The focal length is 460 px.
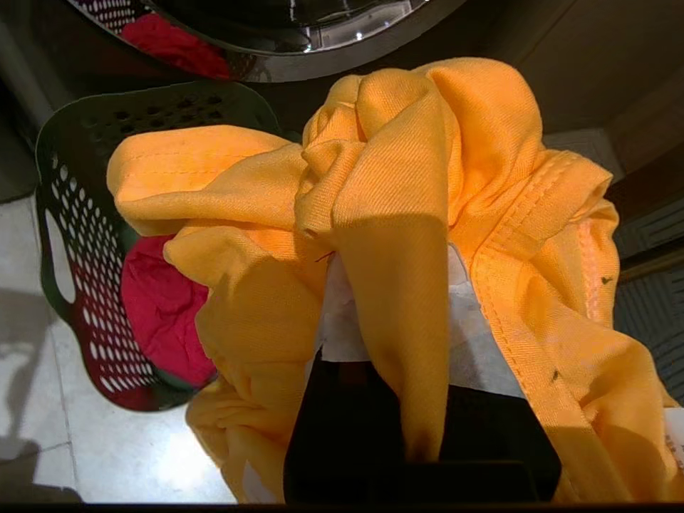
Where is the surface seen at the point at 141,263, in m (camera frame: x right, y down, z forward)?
(-0.292, 0.010, 0.681)

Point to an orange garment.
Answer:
(396, 179)

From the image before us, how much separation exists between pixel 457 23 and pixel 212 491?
0.797 meters

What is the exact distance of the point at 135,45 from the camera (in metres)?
0.511

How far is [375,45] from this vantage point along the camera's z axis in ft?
1.895

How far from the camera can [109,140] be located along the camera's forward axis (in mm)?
611

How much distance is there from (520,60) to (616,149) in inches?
19.01

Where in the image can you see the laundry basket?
(75,235)

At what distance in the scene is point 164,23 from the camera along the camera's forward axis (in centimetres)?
51.0

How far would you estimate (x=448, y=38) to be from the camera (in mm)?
681

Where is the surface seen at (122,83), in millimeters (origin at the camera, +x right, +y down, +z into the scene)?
(-267, -212, 570)

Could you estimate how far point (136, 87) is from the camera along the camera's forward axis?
582 millimetres

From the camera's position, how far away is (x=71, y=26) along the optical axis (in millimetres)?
485

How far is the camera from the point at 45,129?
0.524 m
